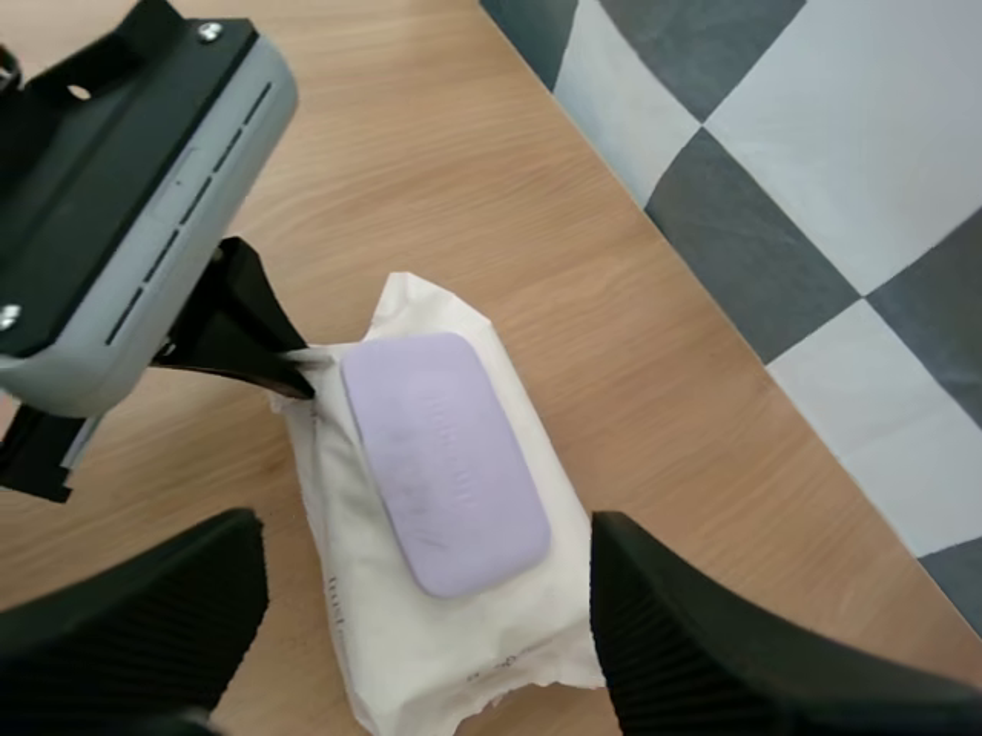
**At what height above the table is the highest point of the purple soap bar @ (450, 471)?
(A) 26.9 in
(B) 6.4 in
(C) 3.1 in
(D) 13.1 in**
C

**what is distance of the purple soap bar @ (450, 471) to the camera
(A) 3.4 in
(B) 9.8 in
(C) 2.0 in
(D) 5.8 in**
B

